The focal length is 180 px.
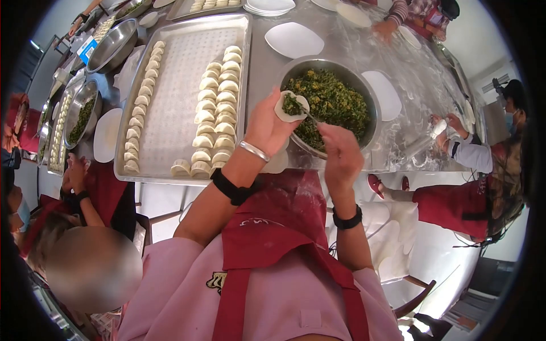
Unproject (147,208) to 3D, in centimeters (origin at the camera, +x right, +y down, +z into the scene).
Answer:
(-88.2, 33.1, 102.1)

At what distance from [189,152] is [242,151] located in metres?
0.222

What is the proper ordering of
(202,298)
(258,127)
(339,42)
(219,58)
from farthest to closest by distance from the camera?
(339,42) → (219,58) → (258,127) → (202,298)

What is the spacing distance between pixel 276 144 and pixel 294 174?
0.259m

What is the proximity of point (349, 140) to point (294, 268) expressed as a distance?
206mm

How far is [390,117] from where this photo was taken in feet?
1.584

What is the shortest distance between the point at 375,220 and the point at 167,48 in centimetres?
101.9

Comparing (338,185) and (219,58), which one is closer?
(338,185)

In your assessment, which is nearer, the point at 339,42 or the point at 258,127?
the point at 258,127

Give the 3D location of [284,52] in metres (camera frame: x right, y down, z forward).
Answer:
(0.049, -0.339, 0.454)

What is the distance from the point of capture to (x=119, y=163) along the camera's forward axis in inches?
14.83

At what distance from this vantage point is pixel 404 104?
50.6 centimetres

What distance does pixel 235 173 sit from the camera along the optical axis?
26.9 centimetres

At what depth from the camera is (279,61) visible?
1.571ft

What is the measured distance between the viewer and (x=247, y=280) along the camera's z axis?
0.168 metres

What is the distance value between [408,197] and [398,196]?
9.8cm

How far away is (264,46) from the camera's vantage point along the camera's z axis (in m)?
0.490

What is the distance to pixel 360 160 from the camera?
25.7cm

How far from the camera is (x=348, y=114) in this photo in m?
0.409

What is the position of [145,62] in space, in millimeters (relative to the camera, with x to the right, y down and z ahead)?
(-436, -361, 426)

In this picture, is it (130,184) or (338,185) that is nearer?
(338,185)

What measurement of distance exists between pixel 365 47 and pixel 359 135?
46.9 cm

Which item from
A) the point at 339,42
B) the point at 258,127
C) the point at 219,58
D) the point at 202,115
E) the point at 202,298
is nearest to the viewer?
the point at 202,298
